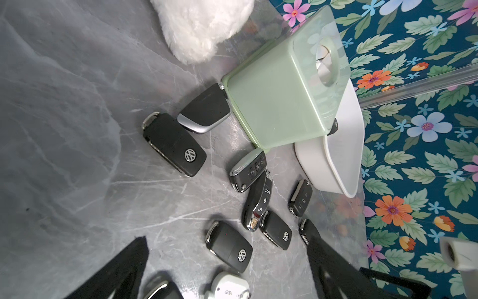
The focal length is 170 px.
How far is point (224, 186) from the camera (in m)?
0.212
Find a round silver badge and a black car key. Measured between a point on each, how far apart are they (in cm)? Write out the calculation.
Round silver badge: at (190, 154), depth: about 16.9 cm
Black car key: at (166, 136), depth: about 15.8 cm
Offset across the image: about 2.5 cm
Depth offset = 16.9 - 15.8 = 1.1 cm
Distance = sqrt(offset across the image^2 + depth offset^2) = sqrt(2.5^2 + 1.1^2) = 2.7 cm
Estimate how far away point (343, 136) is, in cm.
43.8
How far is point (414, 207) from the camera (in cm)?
52.3
